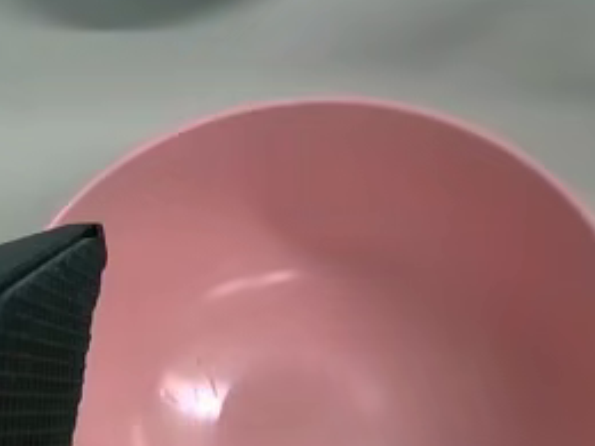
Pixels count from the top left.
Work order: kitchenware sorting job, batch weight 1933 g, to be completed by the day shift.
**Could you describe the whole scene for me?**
A smooth, shiny pink bowl fills most of the view, with bright reflections on its inner surface. It sits on a pale greyish surface, and a dark ridged gripper finger pokes in from the left. A blurry darker shape is partly visible at the top edge.

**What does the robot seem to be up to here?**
Reaching over or into a bowl

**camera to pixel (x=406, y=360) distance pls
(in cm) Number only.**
24.3

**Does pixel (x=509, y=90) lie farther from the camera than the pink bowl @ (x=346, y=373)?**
yes

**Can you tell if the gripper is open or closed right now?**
I can't tell for sure, since only one dark finger is clearly visible at the left edge.

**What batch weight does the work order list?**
The work order lists a batch weight of 1933 g.

